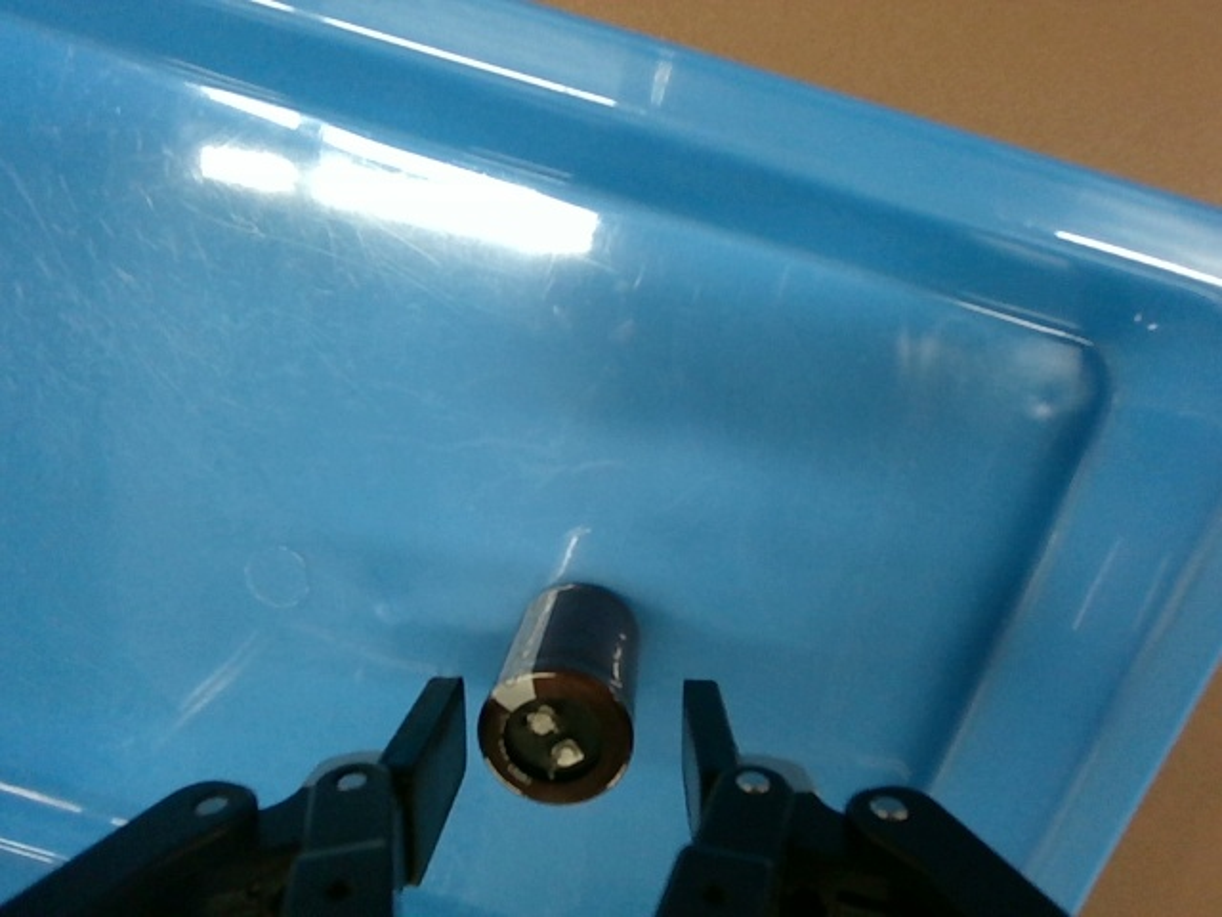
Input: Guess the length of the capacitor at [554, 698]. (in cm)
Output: Maybe 5 centimeters.
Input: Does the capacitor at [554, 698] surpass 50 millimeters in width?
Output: no
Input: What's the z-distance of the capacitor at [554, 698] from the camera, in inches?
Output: Maybe 5 inches.
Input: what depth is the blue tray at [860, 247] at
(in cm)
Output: 15 centimeters, roughly.
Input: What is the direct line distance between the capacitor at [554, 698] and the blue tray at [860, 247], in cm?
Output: About 11 centimeters apart.
